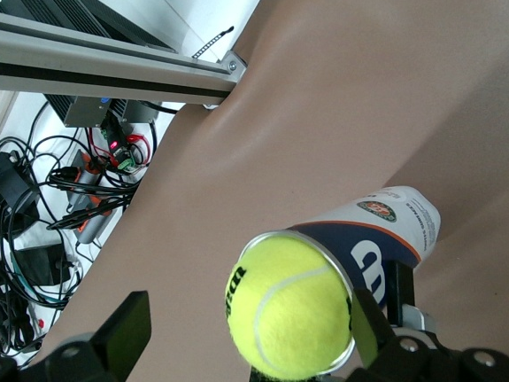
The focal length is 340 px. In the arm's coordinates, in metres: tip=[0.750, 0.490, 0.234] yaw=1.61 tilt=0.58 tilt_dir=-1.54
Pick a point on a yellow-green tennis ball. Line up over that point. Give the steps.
Yellow-green tennis ball: pixel (288, 304)
Going straight down, the gripper lands at: (251, 295)
Error right in the picture ≈ 0.020 m
Error up in the picture ≈ 0.000 m
Picture right, in the arm's axes = (cos(yaw), sin(yaw)) = (cos(1.61), sin(1.61)) = (-0.039, 0.999)
Picture up, in the arm's axes = (-sin(yaw), cos(yaw)) = (-0.999, -0.039)
Move = error right × picture right + error up × picture up = 0.020 × (-0.039, 0.999) + 0.000 × (-0.999, -0.039) = (-0.001, 0.020) m
Target = tip + move = (0.750, 0.490) + (-0.001, 0.020) = (0.749, 0.510) m
Length of the move = √((-0.001)² + 0.020²) = 0.02002 m
Lined up already (within 0.02 m)? 0.02002 ≥ 0.02, so no
